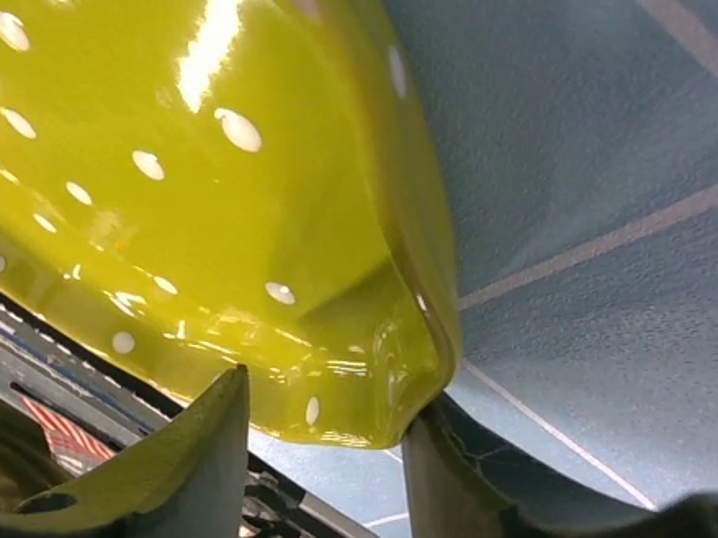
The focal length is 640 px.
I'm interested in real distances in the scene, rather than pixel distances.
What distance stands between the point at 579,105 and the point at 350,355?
84 mm

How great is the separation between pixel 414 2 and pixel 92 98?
0.214 ft

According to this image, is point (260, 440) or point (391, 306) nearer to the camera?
point (391, 306)

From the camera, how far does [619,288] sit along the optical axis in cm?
10.2

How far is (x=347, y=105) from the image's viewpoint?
3.25 inches

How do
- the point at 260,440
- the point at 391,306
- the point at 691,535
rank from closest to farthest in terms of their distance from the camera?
the point at 691,535
the point at 391,306
the point at 260,440

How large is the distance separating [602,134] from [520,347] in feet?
0.185

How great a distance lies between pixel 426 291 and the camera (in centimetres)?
10.2

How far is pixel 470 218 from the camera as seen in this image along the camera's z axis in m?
0.106

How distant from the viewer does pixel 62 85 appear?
0.381 ft

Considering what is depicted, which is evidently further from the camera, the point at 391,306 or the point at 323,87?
the point at 391,306

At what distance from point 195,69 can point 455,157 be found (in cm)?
4.1

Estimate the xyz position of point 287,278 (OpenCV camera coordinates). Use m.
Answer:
(-0.015, 0.002, 0.135)

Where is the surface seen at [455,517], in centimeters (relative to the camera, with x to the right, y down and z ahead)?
(1.3, 3.3, 8.2)

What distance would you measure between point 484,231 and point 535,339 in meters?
0.029

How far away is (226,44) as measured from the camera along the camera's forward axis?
0.291 ft

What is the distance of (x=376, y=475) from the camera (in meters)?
0.242

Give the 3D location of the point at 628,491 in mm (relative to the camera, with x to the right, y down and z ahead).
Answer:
(65, 54, 153)

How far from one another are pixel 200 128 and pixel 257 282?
4.5 centimetres

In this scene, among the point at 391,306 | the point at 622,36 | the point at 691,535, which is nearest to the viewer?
the point at 691,535

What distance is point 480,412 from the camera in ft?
0.525

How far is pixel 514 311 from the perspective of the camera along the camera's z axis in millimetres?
120

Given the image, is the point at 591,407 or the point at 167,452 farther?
the point at 591,407
